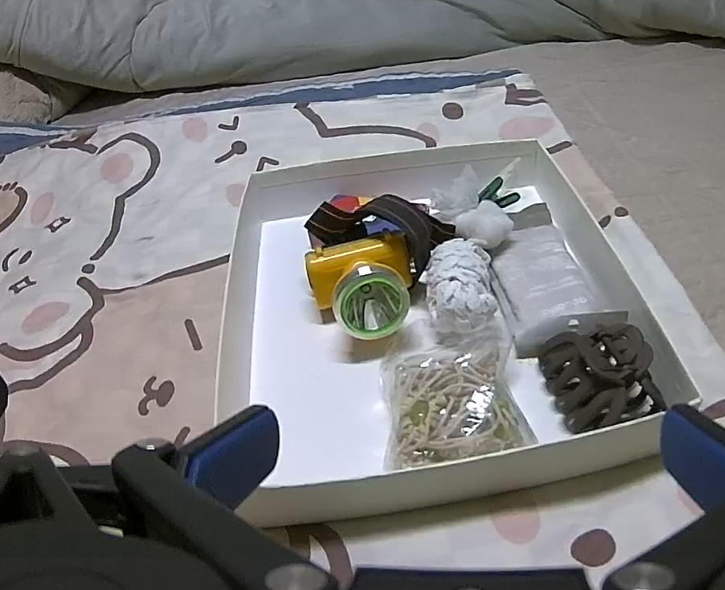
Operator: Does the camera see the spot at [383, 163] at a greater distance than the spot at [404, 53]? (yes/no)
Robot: no
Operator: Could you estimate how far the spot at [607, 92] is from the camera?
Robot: Somewhere near 708 millimetres.
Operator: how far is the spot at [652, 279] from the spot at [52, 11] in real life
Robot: Roughly 886 millimetres in a straight line.
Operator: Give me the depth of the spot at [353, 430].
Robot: Roughly 369 millimetres from the viewpoint.
